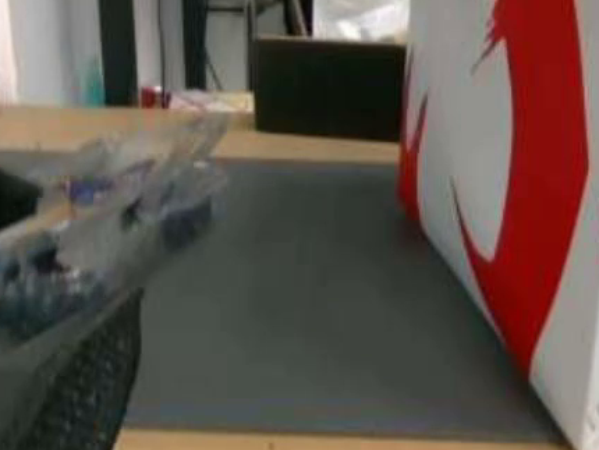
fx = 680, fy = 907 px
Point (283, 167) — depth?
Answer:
632 mm.
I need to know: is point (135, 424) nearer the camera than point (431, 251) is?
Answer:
Yes.
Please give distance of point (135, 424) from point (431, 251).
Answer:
228 mm.
